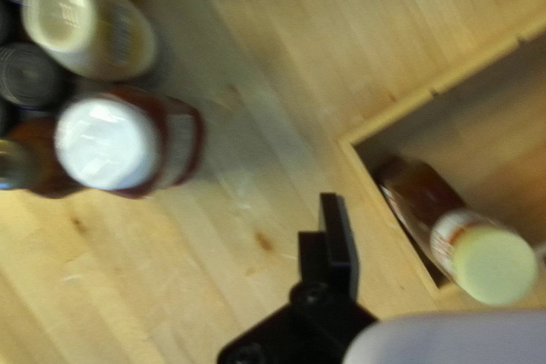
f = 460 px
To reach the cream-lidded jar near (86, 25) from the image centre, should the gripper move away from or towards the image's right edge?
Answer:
Away from
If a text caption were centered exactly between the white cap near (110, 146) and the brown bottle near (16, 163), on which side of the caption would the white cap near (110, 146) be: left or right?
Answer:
Right
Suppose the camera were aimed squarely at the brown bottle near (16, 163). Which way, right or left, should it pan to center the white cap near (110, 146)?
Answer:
Right
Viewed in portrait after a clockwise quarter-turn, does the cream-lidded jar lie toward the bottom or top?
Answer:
Top
